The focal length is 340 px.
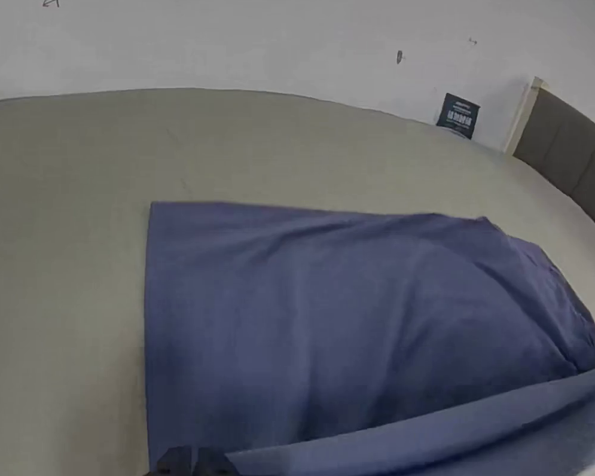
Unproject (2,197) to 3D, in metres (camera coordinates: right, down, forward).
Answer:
(-0.364, -0.074, 0.320)

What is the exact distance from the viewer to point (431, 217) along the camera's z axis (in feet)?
1.520

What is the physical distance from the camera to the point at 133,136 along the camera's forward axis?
51.0 centimetres

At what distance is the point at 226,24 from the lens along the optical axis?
80.8cm

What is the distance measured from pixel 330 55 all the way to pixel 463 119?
569mm

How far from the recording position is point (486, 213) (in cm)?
59.6

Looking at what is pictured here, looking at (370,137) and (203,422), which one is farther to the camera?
(370,137)

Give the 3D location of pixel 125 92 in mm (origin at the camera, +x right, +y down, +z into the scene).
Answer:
(-405, -396, 753)

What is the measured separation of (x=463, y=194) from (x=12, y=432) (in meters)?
0.735

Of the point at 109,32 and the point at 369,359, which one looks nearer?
the point at 369,359

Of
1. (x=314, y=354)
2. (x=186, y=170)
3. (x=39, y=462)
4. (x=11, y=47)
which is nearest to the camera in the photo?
(x=39, y=462)

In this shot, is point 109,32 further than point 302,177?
Yes

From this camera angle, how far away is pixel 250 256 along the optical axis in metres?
0.314

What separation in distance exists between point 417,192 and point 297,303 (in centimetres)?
36.8

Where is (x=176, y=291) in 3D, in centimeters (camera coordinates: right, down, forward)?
(-9.9, 4.3, 26.4)

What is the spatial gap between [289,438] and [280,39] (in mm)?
967

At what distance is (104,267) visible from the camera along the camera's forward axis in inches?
10.55

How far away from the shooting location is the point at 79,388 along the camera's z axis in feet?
0.583

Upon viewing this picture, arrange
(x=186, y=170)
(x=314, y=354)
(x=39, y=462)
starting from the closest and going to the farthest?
1. (x=39, y=462)
2. (x=314, y=354)
3. (x=186, y=170)

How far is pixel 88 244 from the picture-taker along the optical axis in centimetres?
28.6

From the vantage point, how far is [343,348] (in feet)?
0.862

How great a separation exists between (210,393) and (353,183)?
0.384 meters

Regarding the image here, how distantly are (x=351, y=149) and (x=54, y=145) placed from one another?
1.718ft
